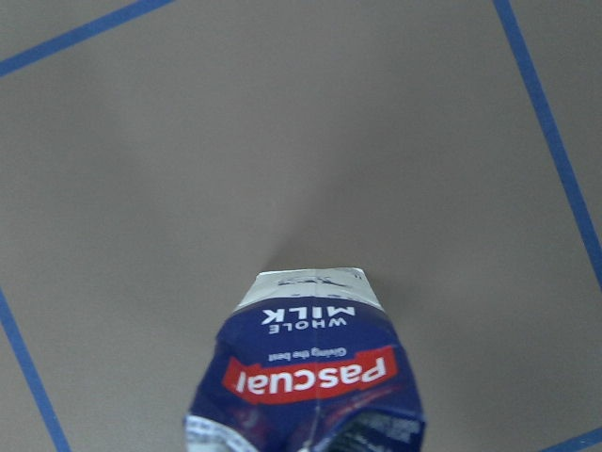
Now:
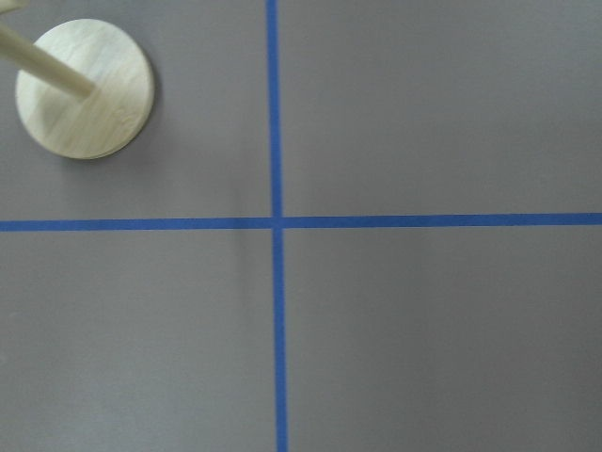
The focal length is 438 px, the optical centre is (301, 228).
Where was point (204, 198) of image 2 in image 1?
out of view
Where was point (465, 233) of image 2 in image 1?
[126, 29]
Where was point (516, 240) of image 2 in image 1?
[186, 13]
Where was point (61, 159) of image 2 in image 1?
out of view
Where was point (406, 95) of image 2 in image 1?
out of view
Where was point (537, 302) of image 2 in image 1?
[237, 76]
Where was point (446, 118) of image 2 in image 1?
out of view
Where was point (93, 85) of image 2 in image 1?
out of view
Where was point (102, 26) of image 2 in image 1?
out of view
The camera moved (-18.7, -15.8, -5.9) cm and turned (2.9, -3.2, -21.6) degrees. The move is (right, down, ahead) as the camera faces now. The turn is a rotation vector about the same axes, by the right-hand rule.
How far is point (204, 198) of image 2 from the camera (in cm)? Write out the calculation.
In image 1: out of view, so can't triangulate
Depth by eye: about 39.3 cm
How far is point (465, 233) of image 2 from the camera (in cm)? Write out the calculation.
In image 1: (126, 29)
Lens distortion: small
Corrected for the turn = (126, 29) rotated by (-2.9, 3.2, 21.6) degrees = (234, 14)
Shift in x = 234 - 465 = -231 px
Pixels from centre = 234 - 301 = -67 px
Depth = (focal length * move right - pixels from centre * move ahead) / shift = (438 * (-18.7) - (-67) * (-5.9)) / (-231) = (-8190.6 - 395.3) / (-231) = -8585.9 / (-231) = 37.2 cm
